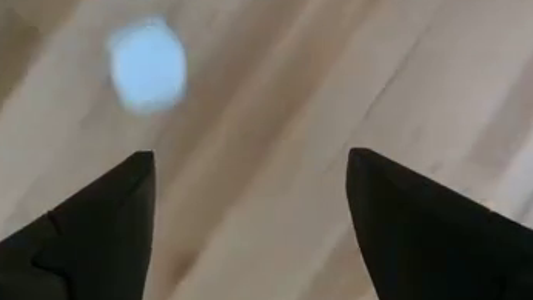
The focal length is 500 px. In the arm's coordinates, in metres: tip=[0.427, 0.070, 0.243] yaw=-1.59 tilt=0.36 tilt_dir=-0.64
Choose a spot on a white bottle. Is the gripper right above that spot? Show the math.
White bottle: pixel (150, 65)
Spot straight below the gripper: (161, 105)
Offset right in the image ~ -0.006 m
Offset up in the image ~ 0.022 m
Image right, in the arm's axes = (cos(yaw), sin(yaw)) = (cos(-1.59), sin(-1.59)) = (-0.019, -1.000)
Image up, in the arm's axes = (-sin(yaw), cos(yaw)) = (1.000, -0.019)
Move = offset right * image right + offset up * image up = -0.006 * (-0.019, -1.000) + 0.022 * (1.000, -0.019) = (0.022, 0.006) m
New position = tip + move = (0.427, 0.070) + (0.022, 0.006) = (0.449, 0.076) m
Length of the move = sqrt(0.022**2 + 0.006**2) = 0.023 m
Lined up (within 0.02 m)? 0.023 >= 0.02, so no
